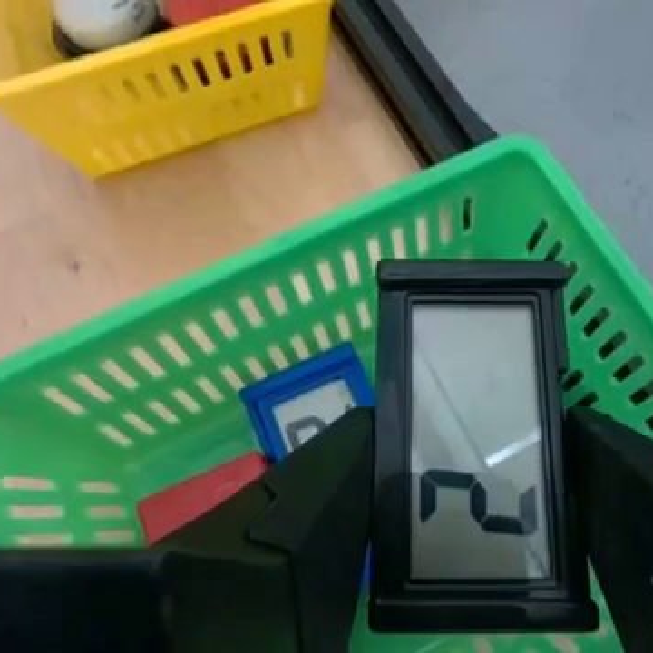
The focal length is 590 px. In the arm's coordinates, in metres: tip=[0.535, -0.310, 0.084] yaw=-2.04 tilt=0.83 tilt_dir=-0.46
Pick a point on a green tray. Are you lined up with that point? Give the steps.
Green tray: at (97, 418)
Spot straight below the gripper: (470, 433)
Gap right in the picture ≈ -0.089 m
Gap up in the picture ≈ 0.014 m
Picture right, in the arm's axes = (cos(yaw), sin(yaw)) = (cos(-2.04), sin(-2.04)) = (-0.452, -0.892)
Picture up, in the arm's axes = (-sin(yaw), cos(yaw)) = (0.892, -0.452)
Move = gap right · picture right + gap up · picture up = -0.089 · (-0.452, -0.892) + 0.014 · (0.892, -0.452) = (0.053, 0.073) m
New position = tip + move = (0.535, -0.310) + (0.053, 0.073) = (0.588, -0.237) m
Distance to move = √(0.053² + 0.073²) = 0.090 m
Lined up (within 0.02 m)? 0.090 ≥ 0.02, so no
